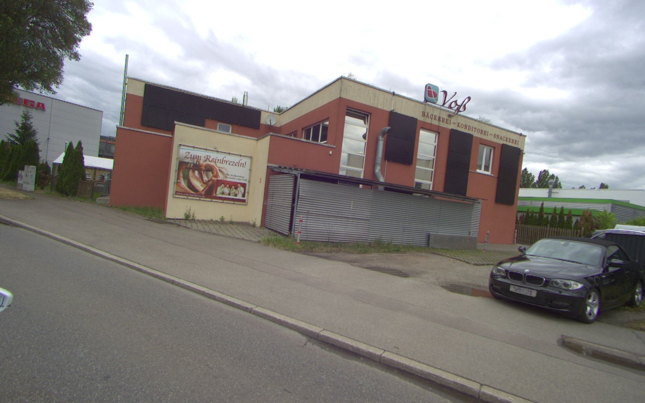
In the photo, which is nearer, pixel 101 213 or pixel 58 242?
pixel 58 242

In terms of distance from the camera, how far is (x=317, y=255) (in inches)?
389

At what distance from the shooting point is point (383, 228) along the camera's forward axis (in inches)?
507

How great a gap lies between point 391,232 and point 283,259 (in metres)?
5.87

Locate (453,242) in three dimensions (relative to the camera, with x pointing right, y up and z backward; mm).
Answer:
(5654, -1347, -14491)

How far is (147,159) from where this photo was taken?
17284 millimetres

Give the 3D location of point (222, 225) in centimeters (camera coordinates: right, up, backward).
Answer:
(-429, -59, -1400)

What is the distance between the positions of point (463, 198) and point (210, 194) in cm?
1172

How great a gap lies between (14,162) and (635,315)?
3854 centimetres

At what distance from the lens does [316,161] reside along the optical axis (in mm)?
14711

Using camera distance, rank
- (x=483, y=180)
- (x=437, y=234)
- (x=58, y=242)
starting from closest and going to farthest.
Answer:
(x=58, y=242) < (x=437, y=234) < (x=483, y=180)

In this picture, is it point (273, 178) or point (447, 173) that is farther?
point (447, 173)

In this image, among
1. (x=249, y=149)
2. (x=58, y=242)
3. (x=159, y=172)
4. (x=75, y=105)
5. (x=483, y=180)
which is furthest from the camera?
(x=75, y=105)

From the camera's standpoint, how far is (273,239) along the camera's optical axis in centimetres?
1071

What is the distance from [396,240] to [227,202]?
7.65 metres

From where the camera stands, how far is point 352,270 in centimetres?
806

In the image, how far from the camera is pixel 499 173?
66.0 ft

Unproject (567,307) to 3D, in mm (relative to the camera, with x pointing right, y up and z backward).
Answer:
(4180, -1602, -5698)

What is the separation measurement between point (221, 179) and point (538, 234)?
21.2 metres

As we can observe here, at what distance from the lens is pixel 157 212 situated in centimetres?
1591

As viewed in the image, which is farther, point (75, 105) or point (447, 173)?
point (75, 105)

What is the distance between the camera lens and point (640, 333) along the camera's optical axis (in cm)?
545

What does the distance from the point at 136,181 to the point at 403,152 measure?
13763 millimetres
